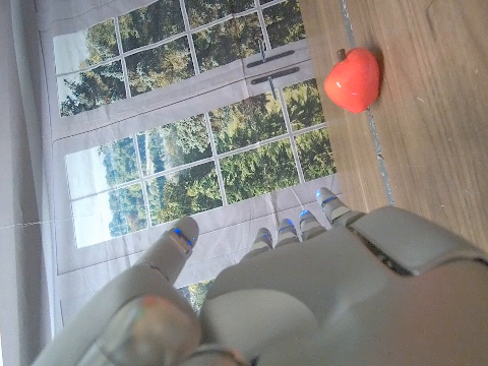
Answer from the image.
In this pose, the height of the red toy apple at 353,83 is 49 mm.
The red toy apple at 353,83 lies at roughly 239 mm from the camera.
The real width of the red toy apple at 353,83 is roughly 54 mm.
